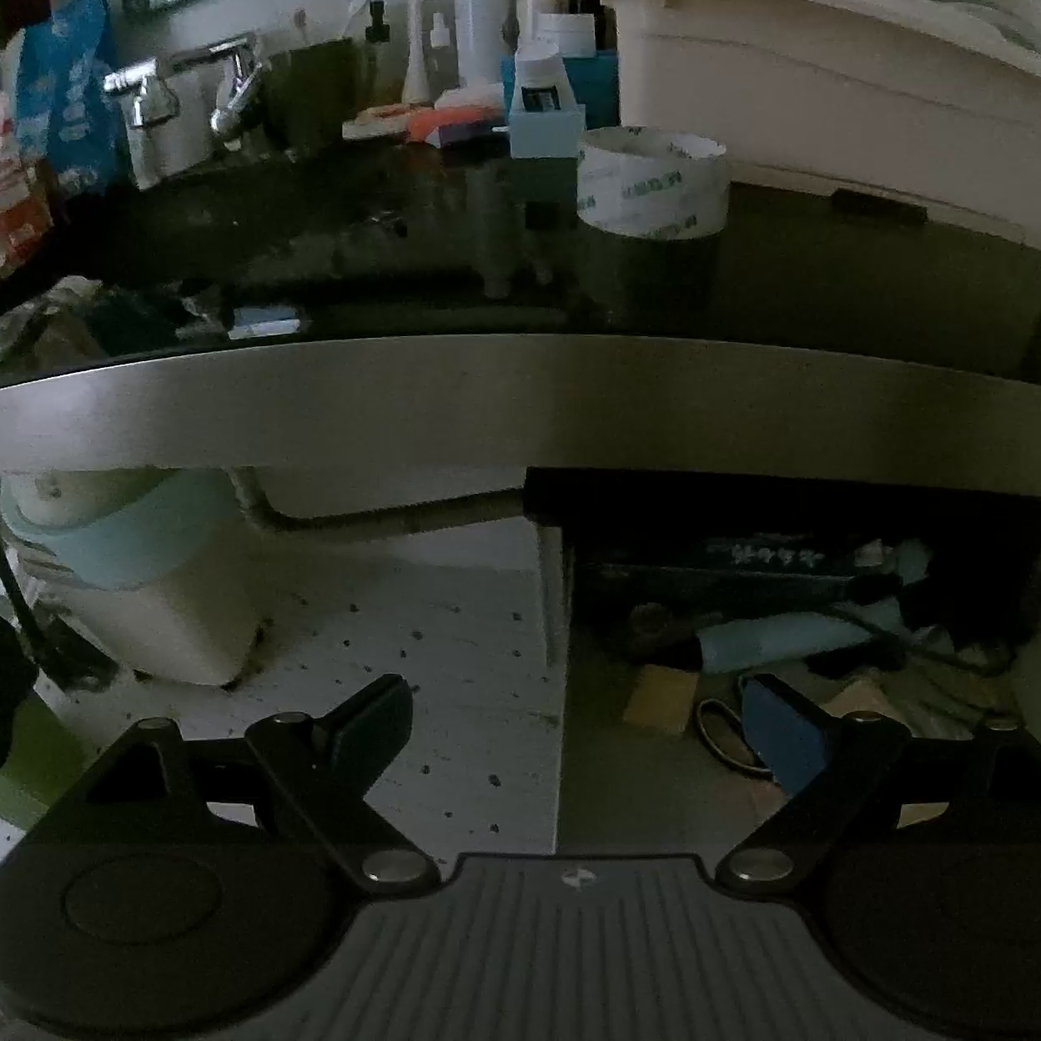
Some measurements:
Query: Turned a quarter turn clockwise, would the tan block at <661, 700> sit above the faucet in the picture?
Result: no
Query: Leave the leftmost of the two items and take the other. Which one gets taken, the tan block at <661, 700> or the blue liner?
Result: the tan block
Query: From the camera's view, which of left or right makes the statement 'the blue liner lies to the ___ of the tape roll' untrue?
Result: right
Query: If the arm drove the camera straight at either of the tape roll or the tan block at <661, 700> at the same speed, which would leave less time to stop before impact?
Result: the tape roll
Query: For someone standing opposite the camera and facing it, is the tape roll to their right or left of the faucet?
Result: left
